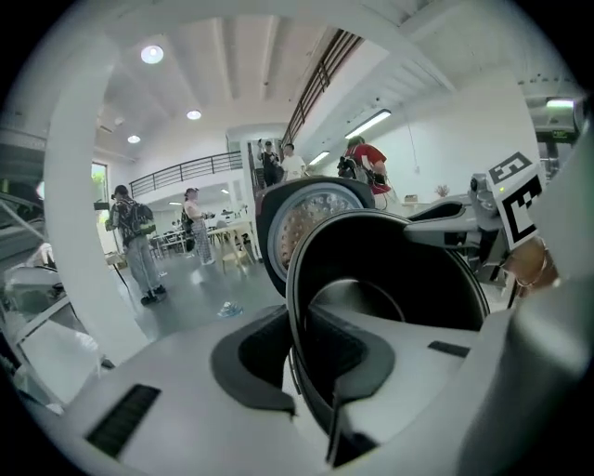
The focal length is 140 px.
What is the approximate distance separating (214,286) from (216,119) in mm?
6085

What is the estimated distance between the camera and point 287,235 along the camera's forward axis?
254mm

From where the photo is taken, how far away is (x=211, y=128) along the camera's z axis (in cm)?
413.7

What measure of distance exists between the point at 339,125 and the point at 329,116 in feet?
2.008

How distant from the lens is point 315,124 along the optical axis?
7.582ft

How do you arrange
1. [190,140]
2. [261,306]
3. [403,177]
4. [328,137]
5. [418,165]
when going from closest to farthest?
[261,306] < [418,165] < [403,177] < [328,137] < [190,140]

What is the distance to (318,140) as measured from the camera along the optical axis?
118.15 inches

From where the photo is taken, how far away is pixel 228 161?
4.752 m

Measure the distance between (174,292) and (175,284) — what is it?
255mm

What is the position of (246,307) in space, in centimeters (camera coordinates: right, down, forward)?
(-55.2, 77.8, 138.6)

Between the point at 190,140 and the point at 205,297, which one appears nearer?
the point at 205,297

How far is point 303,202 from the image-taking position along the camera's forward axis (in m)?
0.243

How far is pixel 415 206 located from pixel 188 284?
3.885m

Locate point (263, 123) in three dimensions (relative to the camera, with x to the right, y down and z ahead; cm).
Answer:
(-135.4, -453.4, 463.0)

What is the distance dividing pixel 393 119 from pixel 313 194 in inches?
125.82

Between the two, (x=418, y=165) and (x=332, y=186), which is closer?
(x=332, y=186)

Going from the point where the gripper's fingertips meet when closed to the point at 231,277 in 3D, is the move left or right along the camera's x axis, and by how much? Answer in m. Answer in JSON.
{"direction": "left", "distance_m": 1.030}

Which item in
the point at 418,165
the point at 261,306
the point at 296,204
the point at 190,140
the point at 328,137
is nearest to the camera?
the point at 296,204

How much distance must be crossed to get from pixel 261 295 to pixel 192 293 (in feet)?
3.572

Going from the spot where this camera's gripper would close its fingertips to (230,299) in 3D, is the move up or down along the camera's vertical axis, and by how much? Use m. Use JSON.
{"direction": "down", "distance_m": 0.717}

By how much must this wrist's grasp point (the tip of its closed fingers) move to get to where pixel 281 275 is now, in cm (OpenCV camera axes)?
(-3.8, 2.4, 15.6)

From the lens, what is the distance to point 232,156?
4744mm

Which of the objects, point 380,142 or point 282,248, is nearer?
point 282,248

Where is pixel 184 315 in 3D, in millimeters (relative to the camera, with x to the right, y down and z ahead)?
(-1307, 923, 1232)

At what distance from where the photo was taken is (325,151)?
11.736 ft

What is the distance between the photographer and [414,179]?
1.897 metres

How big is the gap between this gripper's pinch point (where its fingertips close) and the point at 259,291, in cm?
171.9
